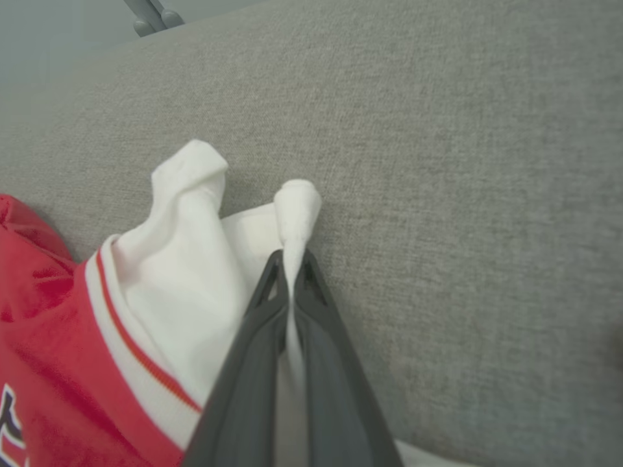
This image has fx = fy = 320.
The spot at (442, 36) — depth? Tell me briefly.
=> Measured from the camera, the spot at (442, 36) is 124 mm away.
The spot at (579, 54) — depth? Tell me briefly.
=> Measured from the camera, the spot at (579, 54) is 102 mm away.
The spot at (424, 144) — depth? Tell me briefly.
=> Measured from the camera, the spot at (424, 144) is 104 mm away.
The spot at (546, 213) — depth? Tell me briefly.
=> Measured from the camera, the spot at (546, 213) is 84 mm away.
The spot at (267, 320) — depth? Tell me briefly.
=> Measured from the camera, the spot at (267, 320) is 73 mm away.
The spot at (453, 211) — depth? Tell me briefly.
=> Measured from the camera, the spot at (453, 211) is 91 mm away.
